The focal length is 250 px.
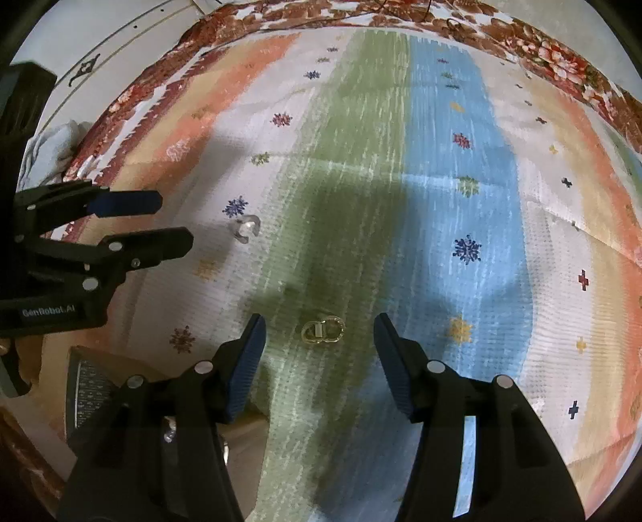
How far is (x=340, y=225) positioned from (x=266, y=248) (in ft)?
0.187

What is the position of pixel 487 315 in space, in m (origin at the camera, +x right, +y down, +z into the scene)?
(0.114, 0.038, 0.138)

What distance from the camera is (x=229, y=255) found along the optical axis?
18.2 centimetres

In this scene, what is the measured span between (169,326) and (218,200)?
11.8 cm

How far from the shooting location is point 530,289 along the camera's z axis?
13.6 centimetres

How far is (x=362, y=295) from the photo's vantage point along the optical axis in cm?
15.8

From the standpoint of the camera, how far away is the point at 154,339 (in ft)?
0.531

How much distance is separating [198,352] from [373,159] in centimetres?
21.1

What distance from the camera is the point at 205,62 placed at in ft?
1.248

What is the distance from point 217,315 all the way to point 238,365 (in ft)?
0.318

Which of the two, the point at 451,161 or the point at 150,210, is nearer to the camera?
the point at 150,210

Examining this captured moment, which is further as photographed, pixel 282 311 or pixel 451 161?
pixel 451 161

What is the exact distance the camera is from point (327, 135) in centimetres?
21.8

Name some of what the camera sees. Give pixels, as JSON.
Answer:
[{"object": "jewelry box", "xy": [90, 395]}]

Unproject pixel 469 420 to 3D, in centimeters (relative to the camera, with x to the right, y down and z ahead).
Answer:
(9.3, 10.0, 10.9)

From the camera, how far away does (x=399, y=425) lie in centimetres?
12.0

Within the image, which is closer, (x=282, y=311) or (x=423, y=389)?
(x=423, y=389)

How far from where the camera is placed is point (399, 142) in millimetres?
203
